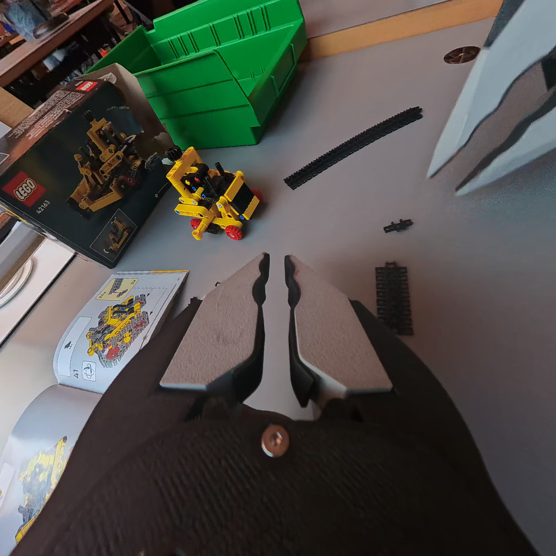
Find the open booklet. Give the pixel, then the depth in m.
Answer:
(117, 327), 0.206 m

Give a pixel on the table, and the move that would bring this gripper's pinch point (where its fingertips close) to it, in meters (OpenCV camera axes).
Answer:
[331,75], offset (0.077, -0.276, 0.183)

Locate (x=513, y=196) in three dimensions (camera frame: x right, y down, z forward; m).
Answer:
(0.174, -0.060, 0.172)

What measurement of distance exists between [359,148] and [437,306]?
18.0 centimetres

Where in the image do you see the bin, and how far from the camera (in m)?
(216,90), 0.251 m

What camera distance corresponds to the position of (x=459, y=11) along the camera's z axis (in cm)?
28.6

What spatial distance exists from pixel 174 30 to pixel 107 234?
0.389 m

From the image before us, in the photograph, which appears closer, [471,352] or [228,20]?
[471,352]

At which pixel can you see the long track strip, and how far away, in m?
(352,147), 0.248 m

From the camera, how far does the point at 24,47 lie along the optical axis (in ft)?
4.755

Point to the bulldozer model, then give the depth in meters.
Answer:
(215, 195), 0.208 meters

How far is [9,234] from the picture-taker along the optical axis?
0.727ft

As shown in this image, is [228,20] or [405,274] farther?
[228,20]

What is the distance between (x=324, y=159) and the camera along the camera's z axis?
25.0 cm

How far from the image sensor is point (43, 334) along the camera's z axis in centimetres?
25.5

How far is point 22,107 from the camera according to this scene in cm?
25.3

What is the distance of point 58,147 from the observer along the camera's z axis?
19.8 centimetres

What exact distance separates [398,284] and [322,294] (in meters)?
0.096

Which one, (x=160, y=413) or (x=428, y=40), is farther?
(x=428, y=40)

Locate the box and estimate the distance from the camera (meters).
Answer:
[75, 171], 0.213 meters

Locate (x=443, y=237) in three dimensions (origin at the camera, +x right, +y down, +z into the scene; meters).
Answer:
(0.124, -0.030, 0.174)

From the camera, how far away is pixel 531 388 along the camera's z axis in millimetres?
122

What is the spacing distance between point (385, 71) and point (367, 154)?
0.159m
